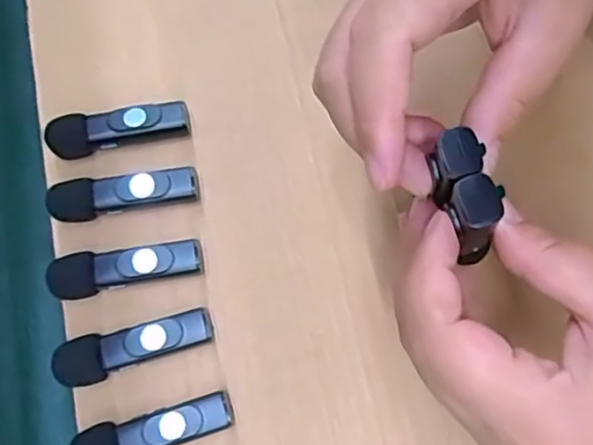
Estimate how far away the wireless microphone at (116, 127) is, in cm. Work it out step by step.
Opposite edges: (46, 144), (188, 110)
Actual size across the line of sight ≈ 6.7 cm
Size in the image = √((188 - 46)² + (144 - 110)²) = 146 px
Focal length ≈ 660 px
Distance = focal length × actual size / size in the image = 660 × 6.7 / 146 = 30.3 cm
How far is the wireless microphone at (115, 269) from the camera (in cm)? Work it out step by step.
Opposite edges: (46, 283), (200, 249)
Actual size across the line of sight ≈ 6.9 cm
Size in the image = √((200 - 46)² + (283 - 249)²) = 158 px
Distance = focal length × actual size / size in the image = 660 × 6.9 / 158 = 28.8 cm
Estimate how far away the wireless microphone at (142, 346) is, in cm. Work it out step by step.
Opposite edges: (52, 372), (210, 319)
Actual size across the line of sight ≈ 7.0 cm
Size in the image = √((210 - 52)² + (372 - 319)²) = 167 px
Distance = focal length × actual size / size in the image = 660 × 7.0 / 167 = 27.7 cm
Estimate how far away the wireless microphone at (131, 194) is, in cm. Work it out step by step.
Opposite edges: (46, 206), (197, 175)
Actual size across the line of sight ≈ 6.9 cm
Size in the image = √((197 - 46)² + (206 - 175)²) = 154 px
Distance = focal length × actual size / size in the image = 660 × 6.9 / 154 = 29.6 cm
